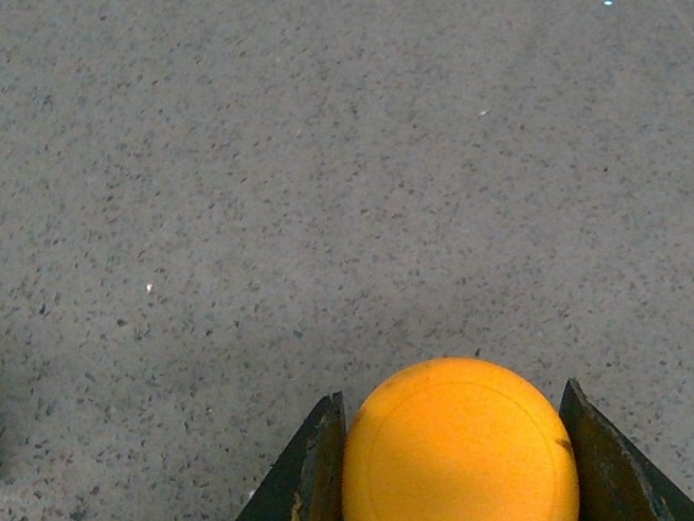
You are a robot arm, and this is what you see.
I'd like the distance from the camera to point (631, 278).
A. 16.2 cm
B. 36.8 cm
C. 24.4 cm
C
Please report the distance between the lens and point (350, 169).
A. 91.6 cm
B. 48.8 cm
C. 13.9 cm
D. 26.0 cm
D
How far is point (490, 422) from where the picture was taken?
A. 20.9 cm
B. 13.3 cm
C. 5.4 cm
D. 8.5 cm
D
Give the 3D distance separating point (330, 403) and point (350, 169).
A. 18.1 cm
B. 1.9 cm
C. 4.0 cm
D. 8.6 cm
A
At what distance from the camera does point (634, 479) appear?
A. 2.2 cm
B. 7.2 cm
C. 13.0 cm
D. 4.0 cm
B
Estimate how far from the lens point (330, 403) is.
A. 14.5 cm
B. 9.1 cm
B
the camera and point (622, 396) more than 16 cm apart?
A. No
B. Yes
B
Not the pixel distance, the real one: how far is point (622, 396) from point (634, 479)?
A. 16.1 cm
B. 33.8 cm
A
